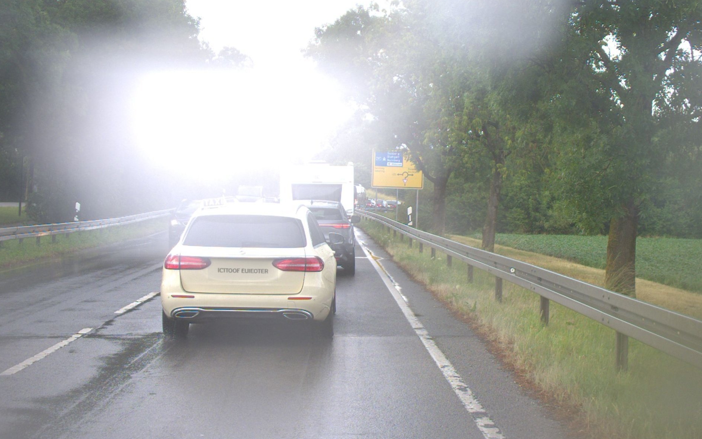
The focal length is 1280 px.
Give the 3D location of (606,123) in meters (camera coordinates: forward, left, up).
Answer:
(24.81, -4.95, 1.84)

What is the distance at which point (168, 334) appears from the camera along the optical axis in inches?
505

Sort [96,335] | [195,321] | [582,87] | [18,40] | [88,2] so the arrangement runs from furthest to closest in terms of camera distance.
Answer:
[88,2] → [18,40] → [582,87] → [96,335] → [195,321]

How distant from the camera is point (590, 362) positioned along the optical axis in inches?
425

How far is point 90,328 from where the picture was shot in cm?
1474

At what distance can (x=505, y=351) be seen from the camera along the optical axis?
1277 cm

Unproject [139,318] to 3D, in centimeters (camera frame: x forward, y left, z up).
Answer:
(1593, 264, -122)

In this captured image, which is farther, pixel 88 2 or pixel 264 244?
pixel 88 2

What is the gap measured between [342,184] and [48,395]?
2940 cm

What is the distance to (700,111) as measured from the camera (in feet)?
64.6

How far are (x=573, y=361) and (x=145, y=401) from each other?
389 cm

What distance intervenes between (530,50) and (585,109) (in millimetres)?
1340

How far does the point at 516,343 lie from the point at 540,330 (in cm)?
44

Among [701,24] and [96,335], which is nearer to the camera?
[96,335]

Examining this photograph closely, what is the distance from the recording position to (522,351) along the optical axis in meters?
12.5

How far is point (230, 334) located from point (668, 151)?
10.1 metres

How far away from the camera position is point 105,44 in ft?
169

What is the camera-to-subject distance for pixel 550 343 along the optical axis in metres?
12.6

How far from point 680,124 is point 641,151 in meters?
0.76

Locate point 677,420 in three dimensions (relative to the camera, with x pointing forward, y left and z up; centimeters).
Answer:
(786, -201, -123)

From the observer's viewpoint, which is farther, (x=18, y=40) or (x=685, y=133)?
(x=18, y=40)

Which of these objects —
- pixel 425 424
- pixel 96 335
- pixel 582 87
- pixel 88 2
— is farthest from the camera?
pixel 88 2

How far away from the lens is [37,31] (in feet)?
141
